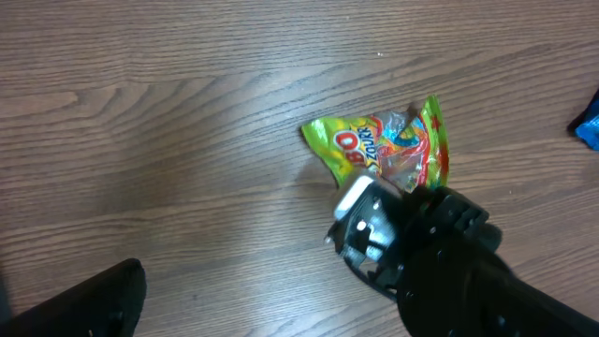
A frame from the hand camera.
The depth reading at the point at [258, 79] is 32 cm.
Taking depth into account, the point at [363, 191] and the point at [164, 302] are 26 cm apart.
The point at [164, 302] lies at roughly 33 cm from the camera.
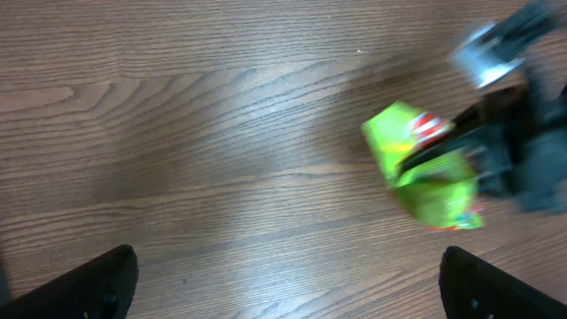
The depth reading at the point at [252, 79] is 32 cm.
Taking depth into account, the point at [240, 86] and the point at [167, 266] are 22 cm apart.
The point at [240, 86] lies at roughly 32 cm from the camera.
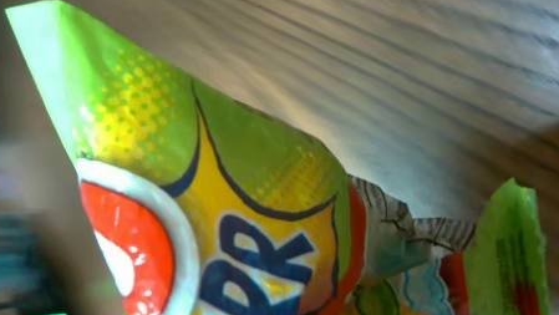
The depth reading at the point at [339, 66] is 17 cm.
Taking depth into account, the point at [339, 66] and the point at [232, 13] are 7 cm apart.
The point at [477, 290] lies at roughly 9 cm from the camera.
